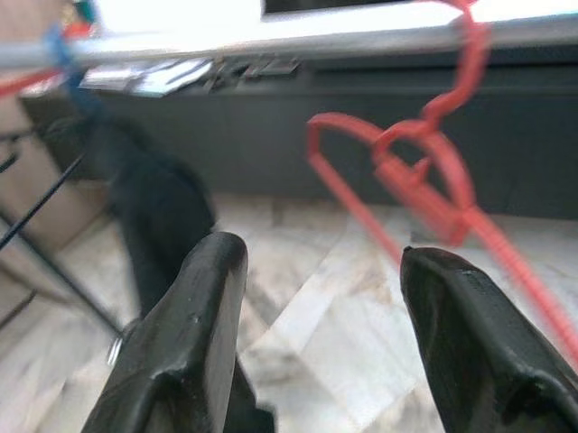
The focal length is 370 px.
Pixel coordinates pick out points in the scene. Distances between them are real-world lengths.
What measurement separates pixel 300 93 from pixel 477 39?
803 millimetres

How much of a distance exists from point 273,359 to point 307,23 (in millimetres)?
924

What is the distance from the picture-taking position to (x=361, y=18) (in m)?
0.178

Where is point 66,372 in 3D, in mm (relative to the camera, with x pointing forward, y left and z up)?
(1010, 628, -433)

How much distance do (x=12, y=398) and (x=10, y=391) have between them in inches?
0.96

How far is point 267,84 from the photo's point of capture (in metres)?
1.021

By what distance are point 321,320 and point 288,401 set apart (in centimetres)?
24.2

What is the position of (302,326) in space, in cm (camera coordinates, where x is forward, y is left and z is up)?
(104.4, -2.8, -31.3)

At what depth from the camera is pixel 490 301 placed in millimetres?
68

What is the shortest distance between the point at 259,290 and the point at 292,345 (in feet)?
0.732

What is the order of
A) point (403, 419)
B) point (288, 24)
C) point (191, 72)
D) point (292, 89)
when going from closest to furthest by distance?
point (288, 24) → point (403, 419) → point (292, 89) → point (191, 72)

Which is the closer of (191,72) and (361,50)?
(361,50)

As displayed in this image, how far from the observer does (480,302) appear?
6.8 centimetres

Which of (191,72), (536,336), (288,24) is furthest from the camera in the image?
(191,72)

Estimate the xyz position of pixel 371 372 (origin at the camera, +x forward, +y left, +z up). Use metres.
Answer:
(0.921, -0.197, -0.392)

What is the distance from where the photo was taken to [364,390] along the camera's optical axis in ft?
2.913

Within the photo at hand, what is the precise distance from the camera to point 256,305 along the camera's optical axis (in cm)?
111.9

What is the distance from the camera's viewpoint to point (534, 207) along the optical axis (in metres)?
0.953

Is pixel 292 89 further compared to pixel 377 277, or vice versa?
pixel 377 277

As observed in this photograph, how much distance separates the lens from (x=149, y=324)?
64mm

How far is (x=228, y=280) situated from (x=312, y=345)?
981 mm

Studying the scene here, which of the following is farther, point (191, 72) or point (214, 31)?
point (191, 72)

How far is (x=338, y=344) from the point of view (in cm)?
98.9
